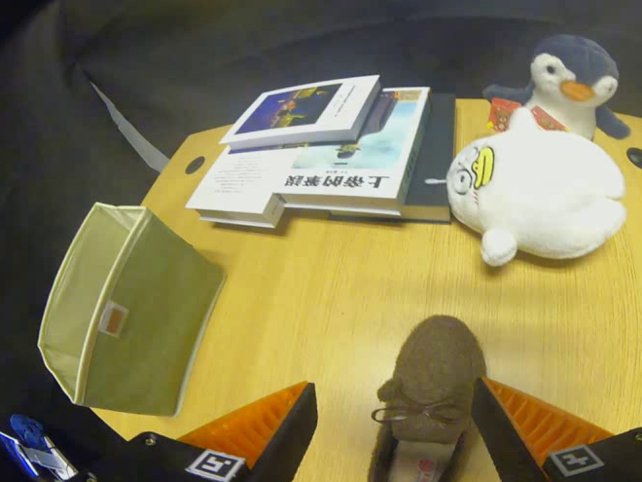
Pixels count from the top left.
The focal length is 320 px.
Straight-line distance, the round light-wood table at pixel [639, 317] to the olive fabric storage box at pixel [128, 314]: 562 millimetres.
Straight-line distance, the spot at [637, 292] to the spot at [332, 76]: 667 millimetres.
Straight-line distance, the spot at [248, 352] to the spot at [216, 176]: 307 millimetres.
